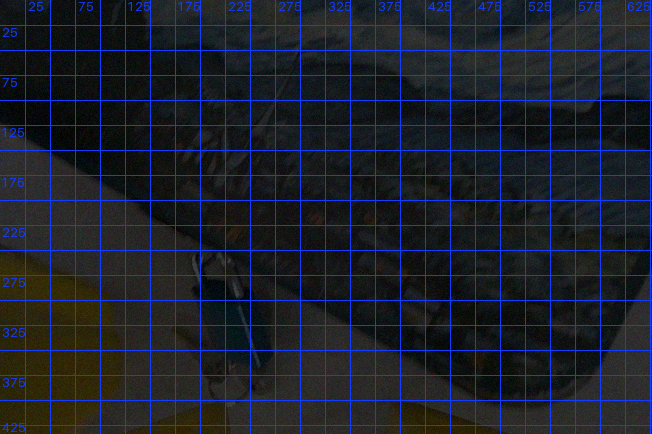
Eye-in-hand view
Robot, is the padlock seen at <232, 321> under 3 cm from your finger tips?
No
